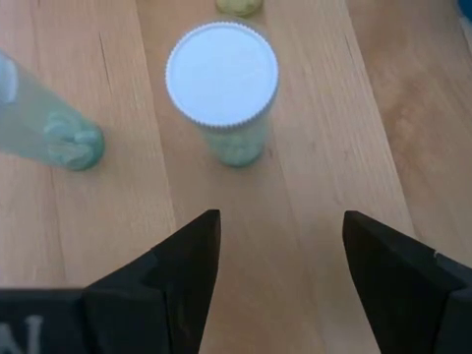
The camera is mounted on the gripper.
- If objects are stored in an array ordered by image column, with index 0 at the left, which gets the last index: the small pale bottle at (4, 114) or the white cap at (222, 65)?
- the white cap
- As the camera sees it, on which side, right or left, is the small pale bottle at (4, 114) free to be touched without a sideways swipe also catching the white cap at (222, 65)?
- left
